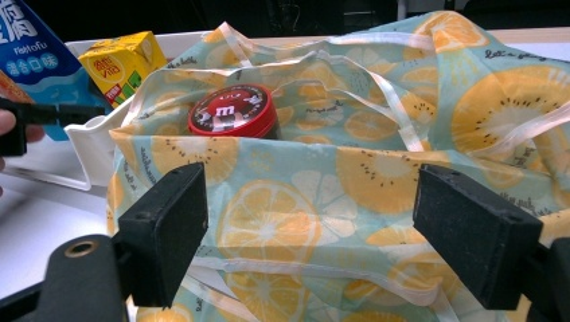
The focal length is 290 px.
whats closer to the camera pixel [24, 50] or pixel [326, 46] Pixel [326, 46].
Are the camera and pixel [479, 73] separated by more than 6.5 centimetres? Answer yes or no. Yes.
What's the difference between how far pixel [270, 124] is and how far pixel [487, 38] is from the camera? 7.2 centimetres.
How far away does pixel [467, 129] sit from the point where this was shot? 12.5 centimetres.
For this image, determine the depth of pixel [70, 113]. 27.5 centimetres.
